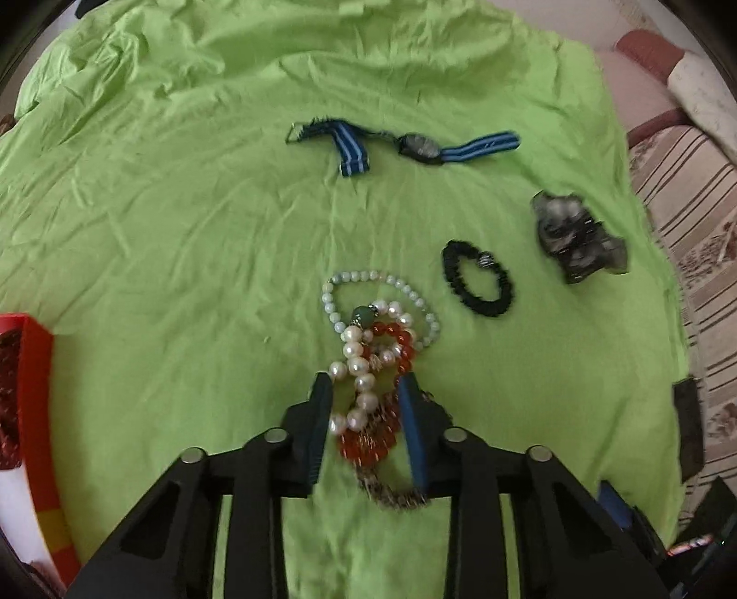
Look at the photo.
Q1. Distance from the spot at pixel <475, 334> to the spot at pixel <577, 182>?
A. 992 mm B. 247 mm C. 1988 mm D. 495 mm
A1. B

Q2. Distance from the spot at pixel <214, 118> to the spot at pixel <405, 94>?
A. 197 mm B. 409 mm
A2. A

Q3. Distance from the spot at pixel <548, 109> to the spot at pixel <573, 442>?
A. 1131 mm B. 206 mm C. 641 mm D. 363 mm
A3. D

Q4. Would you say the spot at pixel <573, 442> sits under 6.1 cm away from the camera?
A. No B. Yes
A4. A

